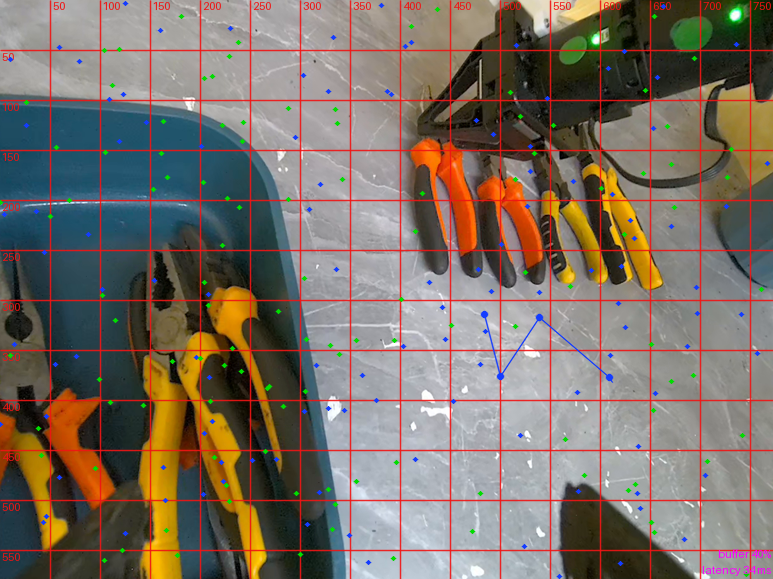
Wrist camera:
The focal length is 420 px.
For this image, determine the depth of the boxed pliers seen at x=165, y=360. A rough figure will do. 19 cm
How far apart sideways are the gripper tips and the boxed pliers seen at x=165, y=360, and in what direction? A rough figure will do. 8 cm left
